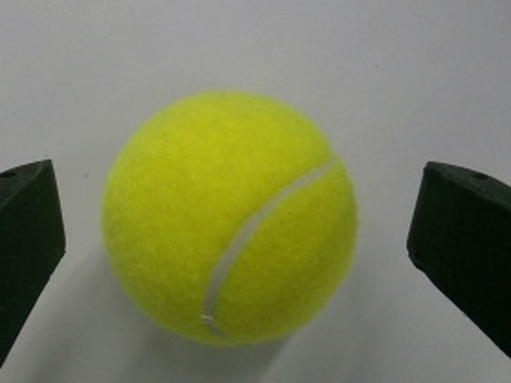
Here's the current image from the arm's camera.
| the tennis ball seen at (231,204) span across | 6 centimetres |
